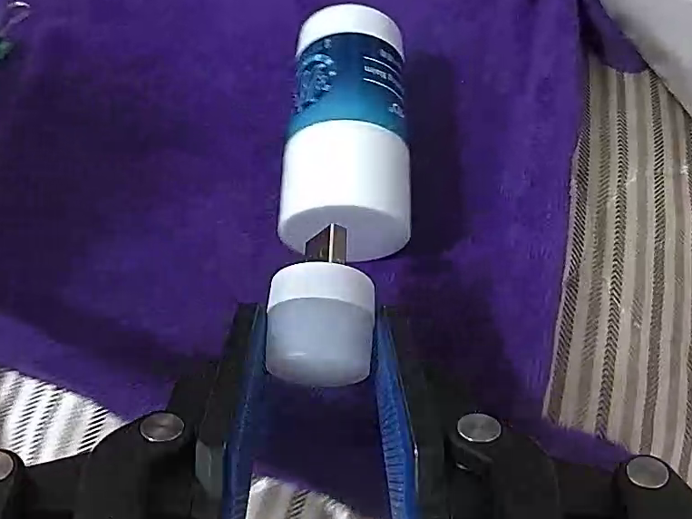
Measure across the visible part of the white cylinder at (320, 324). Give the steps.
Real span ≈ 2.7 cm
Opposite edges: (319, 387), (322, 261)
Apparent span = √((322 - 319)² + (387 - 261)²) = 126 px
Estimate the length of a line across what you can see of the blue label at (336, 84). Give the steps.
Real span ≈ 3.2 cm
Opposite edges: (295, 84), (402, 86)
Apparent span = √((402 - 295)² + (86 - 84)²) = 107 px
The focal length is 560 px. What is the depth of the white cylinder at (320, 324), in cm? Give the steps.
Depth = focal length · real span / apparent span = 560 · 2.7 / 126 = 12.0 cm
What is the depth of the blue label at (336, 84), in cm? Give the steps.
Depth = focal length · real span / apparent span = 560 · 3.2 / 107 = 16.7 cm
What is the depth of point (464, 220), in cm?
17.0
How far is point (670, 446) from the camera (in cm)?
12.9
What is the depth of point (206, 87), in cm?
20.5
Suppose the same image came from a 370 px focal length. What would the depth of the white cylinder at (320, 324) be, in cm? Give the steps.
Depth = focal length · real span / apparent span = 370 · 2.7 / 126 = 7.9 cm
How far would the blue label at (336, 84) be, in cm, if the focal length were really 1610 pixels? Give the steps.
Depth = focal length · real span / apparent span = 1610 · 3.2 / 107 = 48.1 cm
